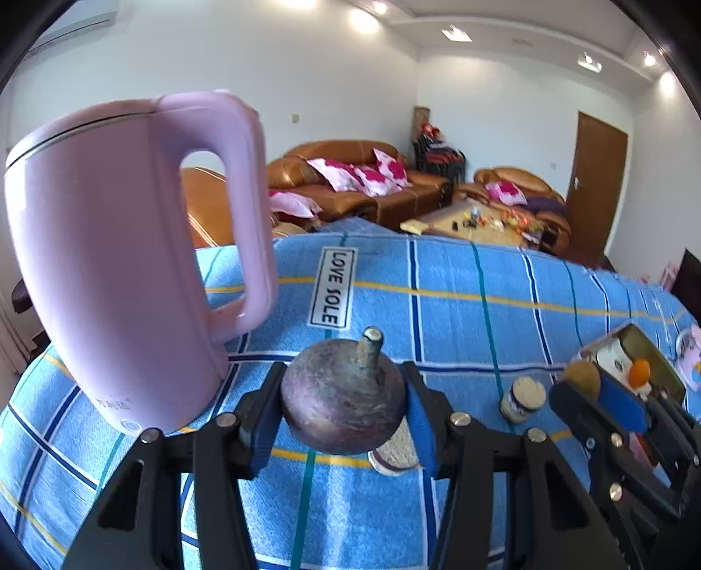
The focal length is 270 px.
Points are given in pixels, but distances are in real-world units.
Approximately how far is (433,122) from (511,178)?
5.123 ft

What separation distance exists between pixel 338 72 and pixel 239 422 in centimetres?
325.9

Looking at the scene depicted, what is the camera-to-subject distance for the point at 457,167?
10.695ft

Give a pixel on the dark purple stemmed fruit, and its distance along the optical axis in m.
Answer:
(344, 404), 0.083 m

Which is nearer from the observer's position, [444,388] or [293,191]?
[444,388]

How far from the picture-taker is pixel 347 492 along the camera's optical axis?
0.135 meters

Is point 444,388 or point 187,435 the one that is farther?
point 444,388

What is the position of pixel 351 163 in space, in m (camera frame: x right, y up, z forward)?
(0.087, 1.365, 2.447)

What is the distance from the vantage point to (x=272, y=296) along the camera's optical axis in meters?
0.176

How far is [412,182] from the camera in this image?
286.8cm

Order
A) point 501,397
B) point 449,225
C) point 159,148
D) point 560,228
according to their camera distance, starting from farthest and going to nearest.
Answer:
point 560,228
point 449,225
point 501,397
point 159,148

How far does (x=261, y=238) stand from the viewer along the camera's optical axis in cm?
15.0

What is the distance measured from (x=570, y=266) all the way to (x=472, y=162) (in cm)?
404.4

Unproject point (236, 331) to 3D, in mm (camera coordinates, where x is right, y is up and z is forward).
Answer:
(-77, -23, 182)

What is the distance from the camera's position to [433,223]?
1502 mm

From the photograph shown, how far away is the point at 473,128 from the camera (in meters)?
3.089

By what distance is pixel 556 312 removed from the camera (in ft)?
0.819

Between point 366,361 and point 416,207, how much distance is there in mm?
2659
